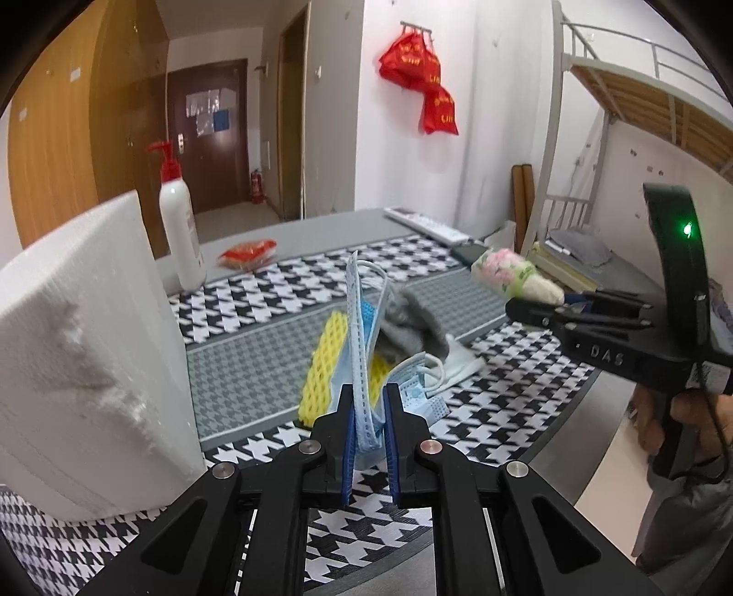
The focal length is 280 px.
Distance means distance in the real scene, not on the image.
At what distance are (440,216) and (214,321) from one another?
1679 mm

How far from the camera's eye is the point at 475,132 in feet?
4.641

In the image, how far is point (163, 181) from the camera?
0.795 ft

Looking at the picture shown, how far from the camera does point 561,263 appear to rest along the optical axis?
3.761 feet

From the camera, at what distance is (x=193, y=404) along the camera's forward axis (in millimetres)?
194

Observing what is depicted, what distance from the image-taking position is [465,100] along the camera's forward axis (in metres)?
1.234

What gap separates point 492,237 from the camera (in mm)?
1827

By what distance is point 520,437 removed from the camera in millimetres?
184

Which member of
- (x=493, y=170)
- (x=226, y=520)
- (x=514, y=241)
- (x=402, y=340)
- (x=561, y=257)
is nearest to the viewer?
(x=226, y=520)

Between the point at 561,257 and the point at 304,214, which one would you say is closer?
the point at 561,257

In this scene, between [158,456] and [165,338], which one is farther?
[165,338]

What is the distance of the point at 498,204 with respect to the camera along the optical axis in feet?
6.255

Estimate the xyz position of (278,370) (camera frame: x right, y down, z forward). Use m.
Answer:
(-0.077, 0.045, 0.231)

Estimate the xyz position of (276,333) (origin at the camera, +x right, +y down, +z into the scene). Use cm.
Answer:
(-9.1, 1.5, 26.9)

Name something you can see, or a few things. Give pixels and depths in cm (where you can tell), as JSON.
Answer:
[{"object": "blue face mask", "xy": [359, 367], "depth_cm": 11.1}, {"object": "yellow foam net", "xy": [321, 367]}, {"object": "white foam block", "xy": [87, 348]}]

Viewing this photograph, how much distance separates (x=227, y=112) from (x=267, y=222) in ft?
5.635

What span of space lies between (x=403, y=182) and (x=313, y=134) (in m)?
0.722

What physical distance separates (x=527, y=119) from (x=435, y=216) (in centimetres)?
121.6
